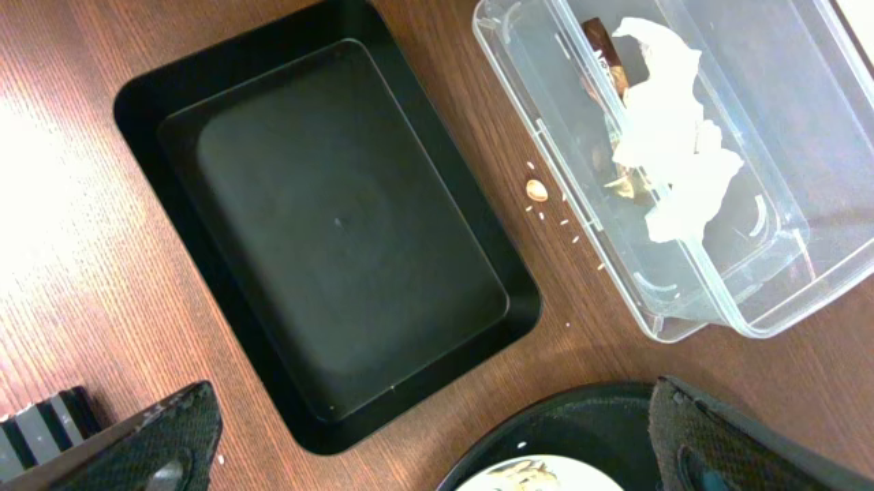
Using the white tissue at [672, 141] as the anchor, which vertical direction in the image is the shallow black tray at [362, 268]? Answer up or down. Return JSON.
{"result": "down"}
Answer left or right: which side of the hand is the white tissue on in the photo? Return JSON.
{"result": "right"}
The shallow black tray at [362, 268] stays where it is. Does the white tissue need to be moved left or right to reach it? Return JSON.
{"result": "left"}
